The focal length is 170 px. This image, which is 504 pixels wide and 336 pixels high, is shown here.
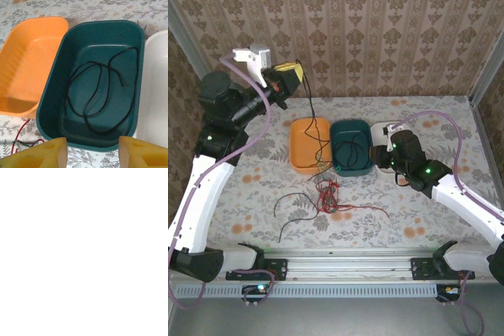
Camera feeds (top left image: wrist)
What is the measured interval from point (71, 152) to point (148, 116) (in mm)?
150

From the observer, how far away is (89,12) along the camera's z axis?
1.529 ft

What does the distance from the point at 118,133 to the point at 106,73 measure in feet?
0.410

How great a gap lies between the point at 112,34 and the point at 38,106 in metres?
0.209

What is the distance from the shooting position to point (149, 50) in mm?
300

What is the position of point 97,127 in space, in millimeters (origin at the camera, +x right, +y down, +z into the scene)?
(26, 79, 307)

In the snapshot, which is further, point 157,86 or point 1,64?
point 1,64

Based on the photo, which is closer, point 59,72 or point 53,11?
point 59,72

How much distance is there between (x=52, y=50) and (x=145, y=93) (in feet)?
0.852

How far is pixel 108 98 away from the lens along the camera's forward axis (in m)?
0.326

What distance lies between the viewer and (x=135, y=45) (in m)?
0.342

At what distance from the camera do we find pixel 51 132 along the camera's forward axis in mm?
290

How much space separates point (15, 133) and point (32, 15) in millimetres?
374

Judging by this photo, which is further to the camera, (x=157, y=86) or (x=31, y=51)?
(x=31, y=51)

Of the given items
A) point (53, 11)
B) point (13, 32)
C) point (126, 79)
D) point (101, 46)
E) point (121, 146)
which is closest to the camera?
point (121, 146)

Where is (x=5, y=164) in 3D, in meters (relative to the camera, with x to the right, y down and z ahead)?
(-0.030, 0.031, 0.066)

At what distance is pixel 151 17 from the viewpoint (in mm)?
392

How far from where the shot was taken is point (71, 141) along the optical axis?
0.298 m

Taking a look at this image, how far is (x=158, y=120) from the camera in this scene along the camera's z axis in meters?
0.282

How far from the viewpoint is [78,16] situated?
1.550 feet

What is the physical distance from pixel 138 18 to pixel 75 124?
29.2 centimetres

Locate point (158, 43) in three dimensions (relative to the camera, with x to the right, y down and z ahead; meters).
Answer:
(0.137, -0.075, 0.302)

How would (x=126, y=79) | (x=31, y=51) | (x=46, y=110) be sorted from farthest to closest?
(x=31, y=51) > (x=126, y=79) > (x=46, y=110)
